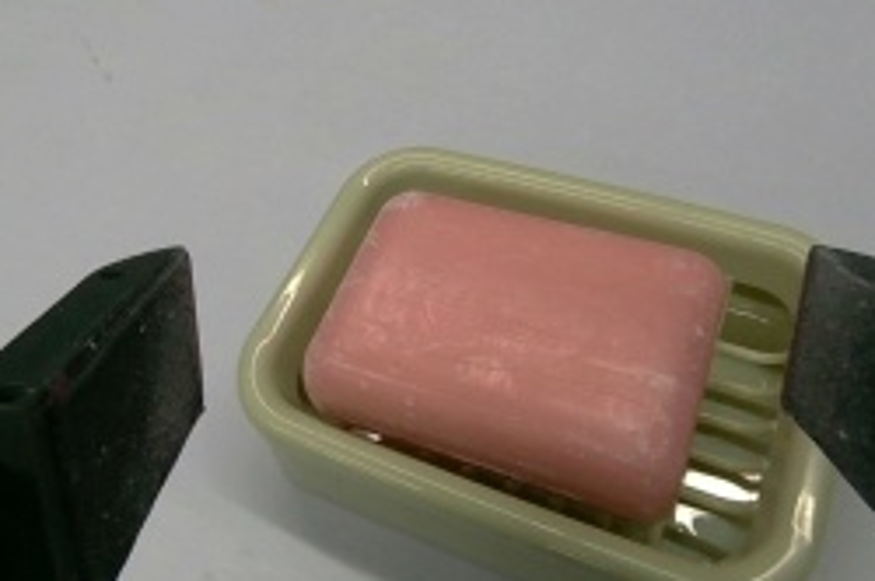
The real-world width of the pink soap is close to 0.052 m.
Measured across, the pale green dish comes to 0.120 m.
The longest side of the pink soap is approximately 0.075 m.
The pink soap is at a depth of 0.147 m.
